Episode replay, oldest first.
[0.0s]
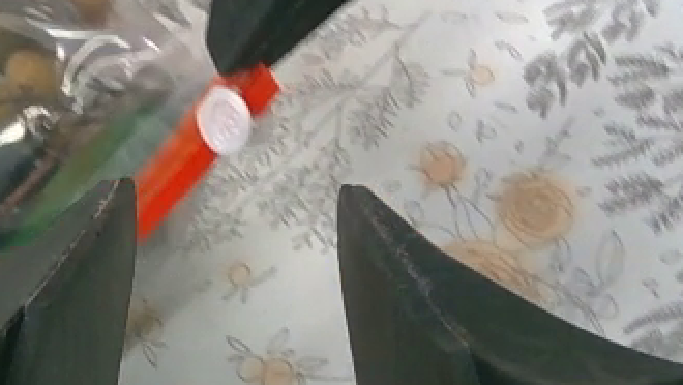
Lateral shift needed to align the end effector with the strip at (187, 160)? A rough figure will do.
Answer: left by 1 cm
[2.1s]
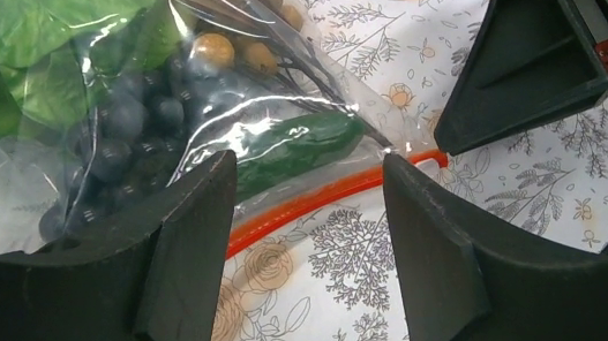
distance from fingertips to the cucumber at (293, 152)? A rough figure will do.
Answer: 7 cm
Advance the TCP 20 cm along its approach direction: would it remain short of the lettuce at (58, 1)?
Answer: no
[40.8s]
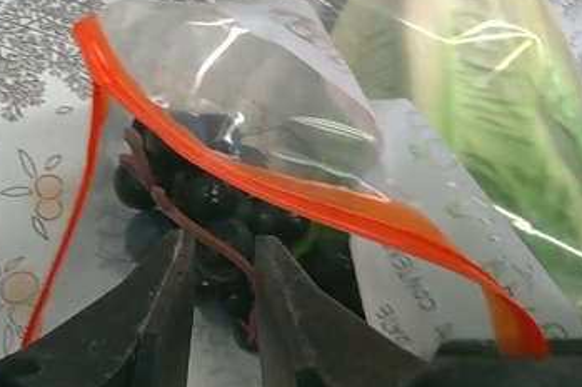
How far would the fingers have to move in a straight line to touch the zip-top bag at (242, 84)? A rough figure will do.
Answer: 4 cm
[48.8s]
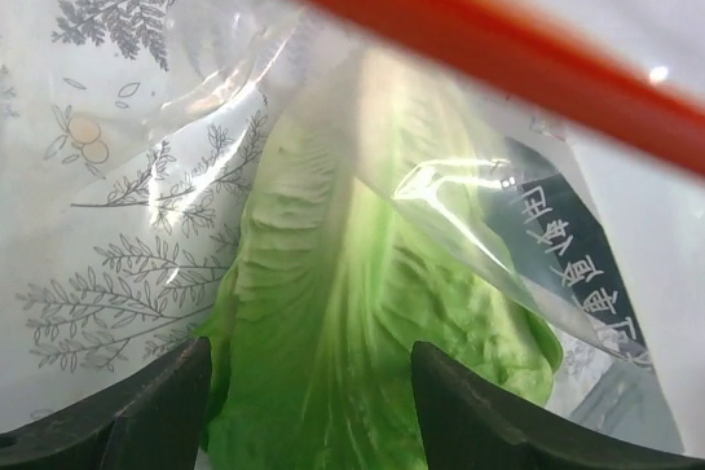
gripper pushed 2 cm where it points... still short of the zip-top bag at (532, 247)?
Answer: yes
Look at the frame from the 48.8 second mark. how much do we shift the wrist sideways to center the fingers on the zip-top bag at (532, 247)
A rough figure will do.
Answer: right by 8 cm
